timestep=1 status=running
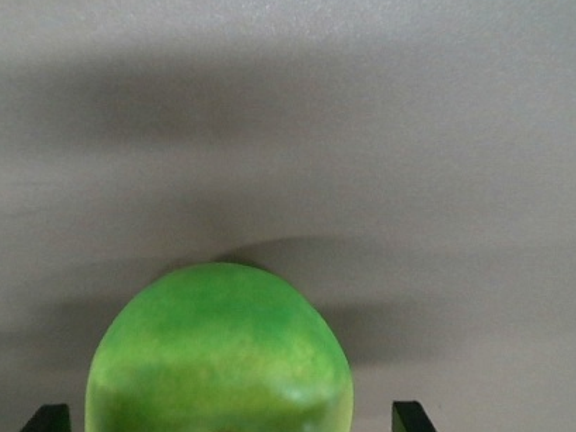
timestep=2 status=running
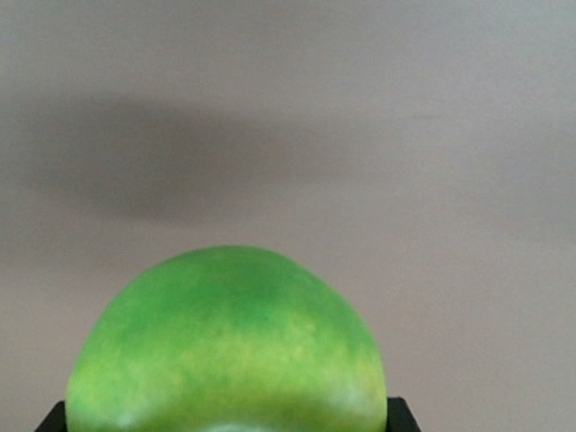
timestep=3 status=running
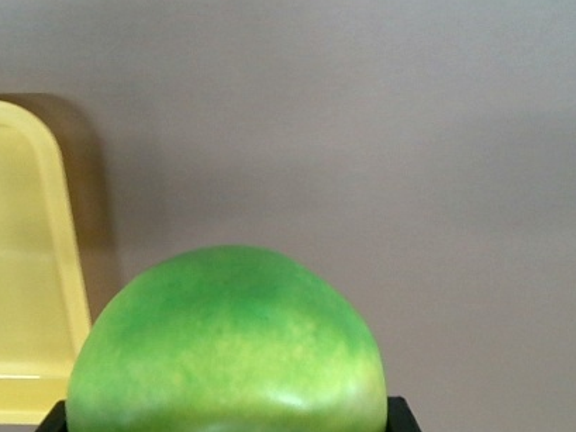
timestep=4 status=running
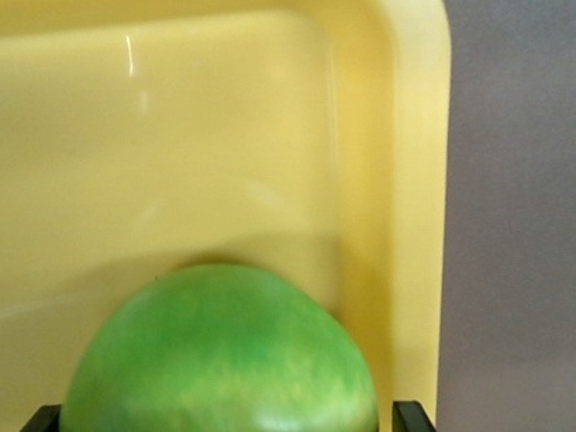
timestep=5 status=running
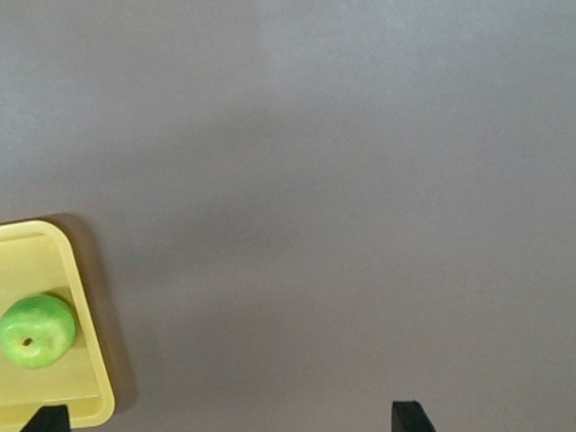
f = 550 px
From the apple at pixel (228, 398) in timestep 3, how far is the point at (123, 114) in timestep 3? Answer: 274 millimetres
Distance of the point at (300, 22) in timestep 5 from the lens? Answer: 540 millimetres
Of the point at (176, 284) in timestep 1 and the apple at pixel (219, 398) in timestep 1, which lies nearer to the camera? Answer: the apple at pixel (219, 398) in timestep 1
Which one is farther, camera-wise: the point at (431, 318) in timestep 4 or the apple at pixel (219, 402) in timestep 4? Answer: the point at (431, 318) in timestep 4
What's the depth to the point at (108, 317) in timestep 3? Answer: 131 millimetres
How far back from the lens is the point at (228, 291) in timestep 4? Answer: 135 millimetres
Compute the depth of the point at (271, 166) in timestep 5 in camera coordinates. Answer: 581 millimetres
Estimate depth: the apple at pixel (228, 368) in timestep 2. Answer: 112 millimetres
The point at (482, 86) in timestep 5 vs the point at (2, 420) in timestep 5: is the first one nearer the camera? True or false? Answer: true
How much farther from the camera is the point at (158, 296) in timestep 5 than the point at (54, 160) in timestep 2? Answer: 288 millimetres
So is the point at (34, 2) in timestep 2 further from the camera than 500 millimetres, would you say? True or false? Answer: false
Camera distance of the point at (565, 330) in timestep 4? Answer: 198 millimetres
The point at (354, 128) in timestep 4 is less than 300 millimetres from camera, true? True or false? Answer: true
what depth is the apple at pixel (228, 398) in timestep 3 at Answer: 113 millimetres
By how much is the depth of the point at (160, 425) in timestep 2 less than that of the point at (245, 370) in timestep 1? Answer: 35 millimetres
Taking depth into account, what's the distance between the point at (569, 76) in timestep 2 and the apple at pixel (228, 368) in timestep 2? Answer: 276 millimetres
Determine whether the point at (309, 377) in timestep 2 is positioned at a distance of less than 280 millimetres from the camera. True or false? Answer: true
